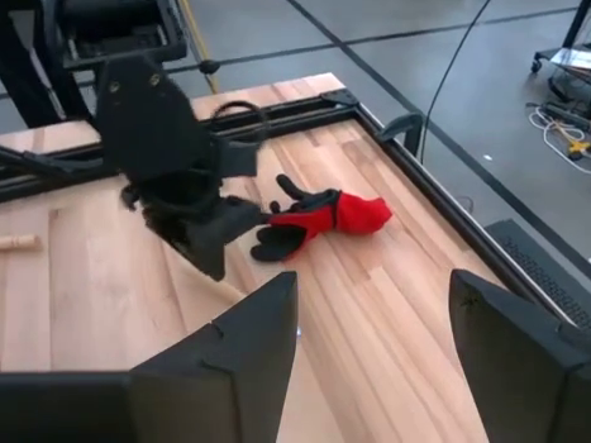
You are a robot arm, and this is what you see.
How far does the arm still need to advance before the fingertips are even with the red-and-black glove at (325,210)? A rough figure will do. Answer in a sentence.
The approach depth from the fingertips to the red-and-black glove at (325,210) is about 17 in.
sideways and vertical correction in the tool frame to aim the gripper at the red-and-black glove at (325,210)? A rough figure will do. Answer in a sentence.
In the tool frame, pointing the fingers straight at the red-and-black glove at (325,210) calls for a shift of 1 in to the left and 5 in down.
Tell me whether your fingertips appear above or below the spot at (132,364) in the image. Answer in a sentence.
The fingertips appear above the spot at (132,364) in the image.
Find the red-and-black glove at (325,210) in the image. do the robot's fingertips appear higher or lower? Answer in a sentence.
In the image, the robot's fingertips appear lower than the red-and-black glove at (325,210).
